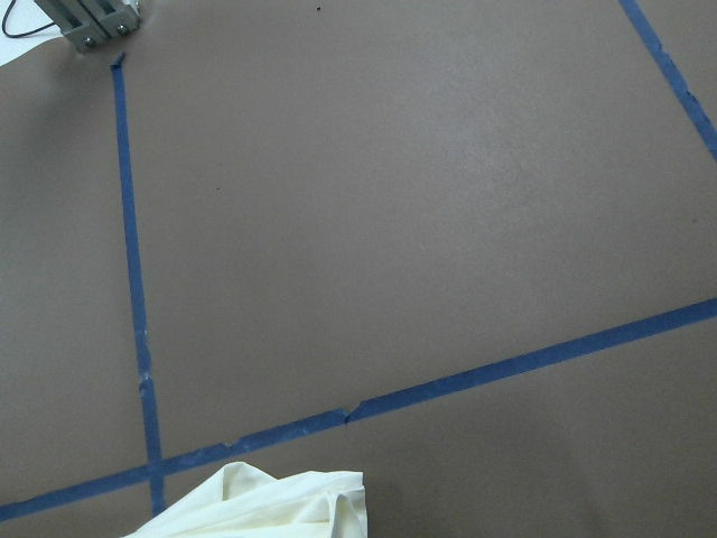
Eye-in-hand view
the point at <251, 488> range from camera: 299 mm.
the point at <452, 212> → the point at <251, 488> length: 210 mm.
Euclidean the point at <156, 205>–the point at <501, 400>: 286 mm.
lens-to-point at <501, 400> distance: 297 mm.
